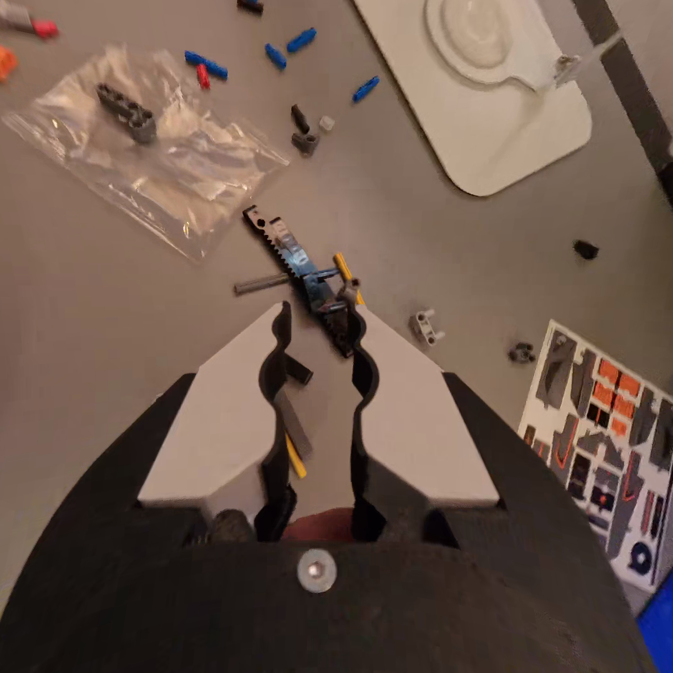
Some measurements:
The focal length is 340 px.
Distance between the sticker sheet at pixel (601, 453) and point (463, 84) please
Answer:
29.6 cm
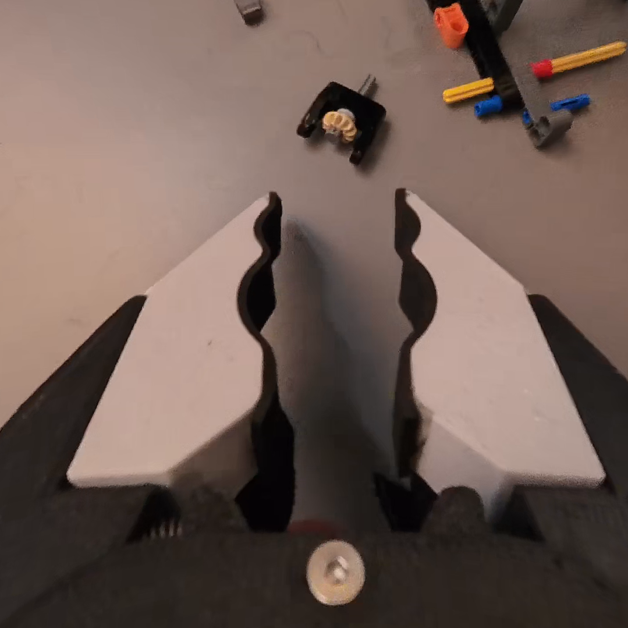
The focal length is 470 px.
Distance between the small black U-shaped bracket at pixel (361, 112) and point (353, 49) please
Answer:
3.2 cm
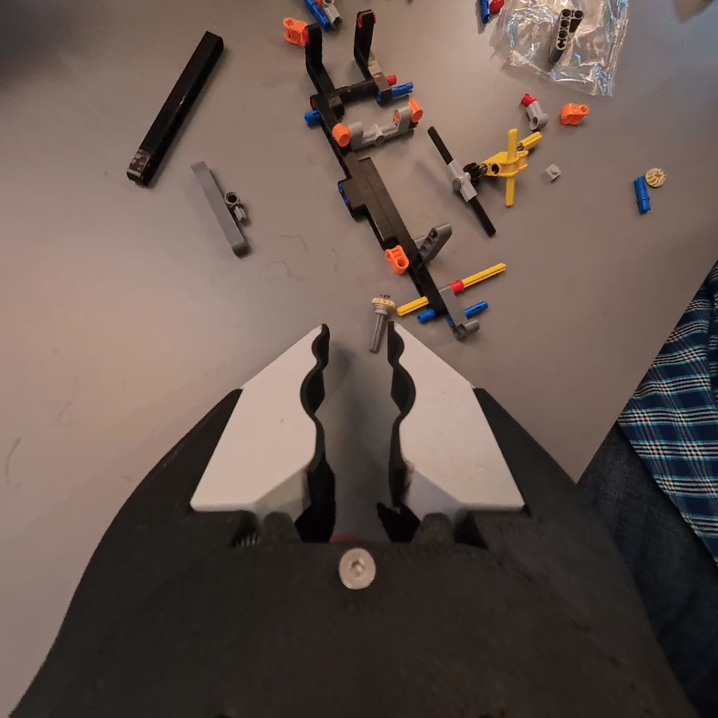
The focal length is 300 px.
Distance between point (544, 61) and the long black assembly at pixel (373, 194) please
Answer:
16.9 cm
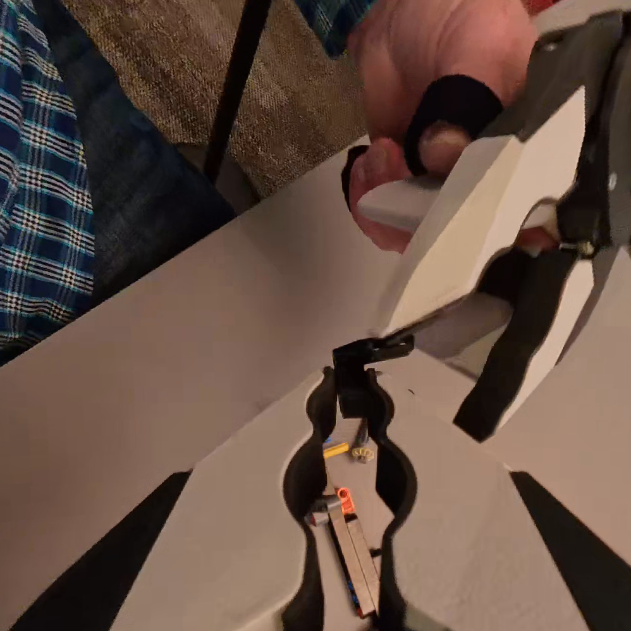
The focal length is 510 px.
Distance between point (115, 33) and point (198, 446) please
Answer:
114.3 cm
